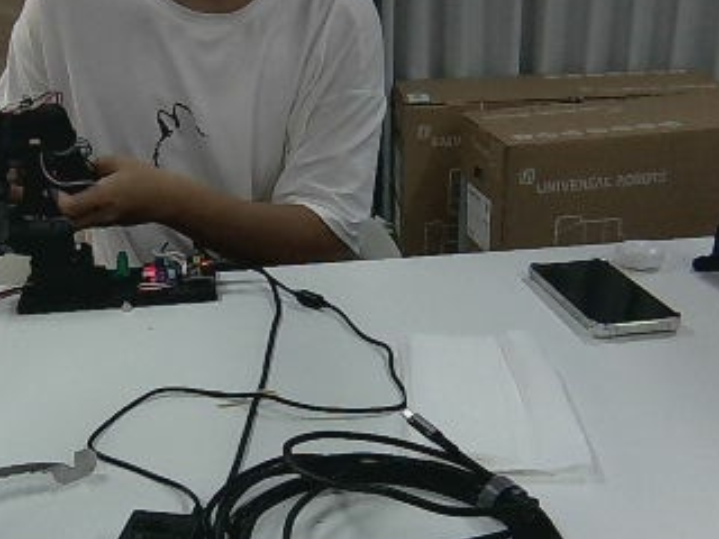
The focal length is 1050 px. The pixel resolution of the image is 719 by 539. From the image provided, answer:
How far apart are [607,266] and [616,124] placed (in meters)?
1.763

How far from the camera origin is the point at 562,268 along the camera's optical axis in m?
1.052

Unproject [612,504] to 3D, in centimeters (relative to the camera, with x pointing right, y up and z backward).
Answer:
(16.2, -15.2, -68.8)

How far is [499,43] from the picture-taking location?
335.8 centimetres

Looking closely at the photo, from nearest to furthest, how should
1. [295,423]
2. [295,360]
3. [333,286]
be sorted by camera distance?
[295,423]
[295,360]
[333,286]

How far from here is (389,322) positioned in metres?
0.958

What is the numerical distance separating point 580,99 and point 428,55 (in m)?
0.540

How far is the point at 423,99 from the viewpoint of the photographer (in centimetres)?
306.5

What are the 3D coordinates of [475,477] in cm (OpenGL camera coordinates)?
(7.5, -13.6, -69.0)

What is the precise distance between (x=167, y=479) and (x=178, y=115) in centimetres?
68.6

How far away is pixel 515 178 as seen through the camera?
2614 mm

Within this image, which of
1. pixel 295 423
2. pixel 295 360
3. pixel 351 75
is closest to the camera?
pixel 295 423

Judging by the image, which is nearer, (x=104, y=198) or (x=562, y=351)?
(x=562, y=351)

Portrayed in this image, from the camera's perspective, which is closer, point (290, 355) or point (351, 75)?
point (290, 355)

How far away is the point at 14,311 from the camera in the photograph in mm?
998

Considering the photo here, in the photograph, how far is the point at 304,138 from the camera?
54.01 inches

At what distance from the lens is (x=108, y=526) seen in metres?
0.658

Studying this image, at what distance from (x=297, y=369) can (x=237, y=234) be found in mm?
439

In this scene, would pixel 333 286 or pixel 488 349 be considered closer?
pixel 488 349

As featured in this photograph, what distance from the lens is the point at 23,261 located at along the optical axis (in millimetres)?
1082

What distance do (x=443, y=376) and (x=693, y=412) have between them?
18.6cm

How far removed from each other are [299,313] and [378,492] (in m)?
0.319

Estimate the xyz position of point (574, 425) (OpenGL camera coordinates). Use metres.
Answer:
(0.155, -0.114, -0.779)
